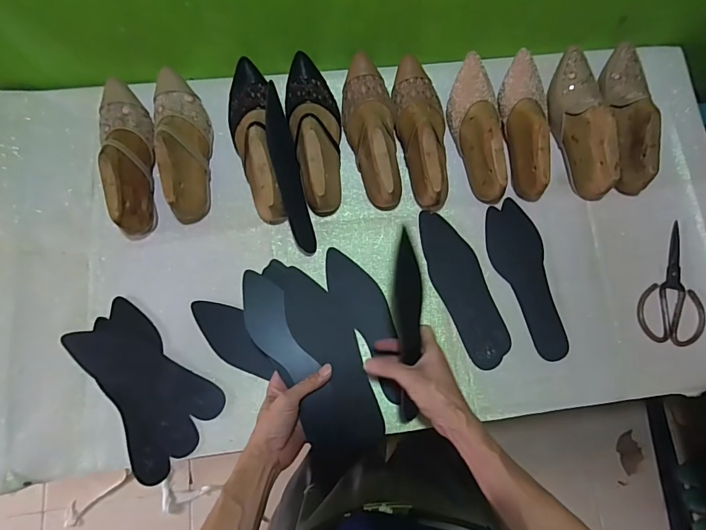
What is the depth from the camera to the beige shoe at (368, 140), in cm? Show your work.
Edges: (361, 52), (378, 209)
Actual span across the line of sight ≈ 25.2 cm
Span in the image = √((378 - 361)² + (209 - 52)²) = 158 px
Focal length ≈ 420 px
Distance = focal length × actual span / span in the image = 420 × 25.2 / 158 = 67.0 cm
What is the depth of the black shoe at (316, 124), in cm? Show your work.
Edges: (298, 51), (335, 213)
Actual span across the line of sight ≈ 26.0 cm
Span in the image = √((335 - 298)² + (213 - 51)²) = 166 px
Distance = focal length × actual span / span in the image = 420 × 26.0 / 166 = 65.8 cm
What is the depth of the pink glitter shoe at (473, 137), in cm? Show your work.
Edges: (465, 56), (497, 202)
Actual span across the line of sight ≈ 24.3 cm
Span in the image = √((497 - 465)² + (202 - 56)²) = 149 px
Distance = focal length × actual span / span in the image = 420 × 24.3 / 149 = 68.5 cm
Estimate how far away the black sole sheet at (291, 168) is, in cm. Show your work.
Edges: (268, 82), (308, 255)
Actual span across the line of sight ≈ 27.4 cm
Span in the image = √((308 - 268)² + (255 - 82)²) = 178 px
Distance = focal length × actual span / span in the image = 420 × 27.4 / 178 = 64.7 cm
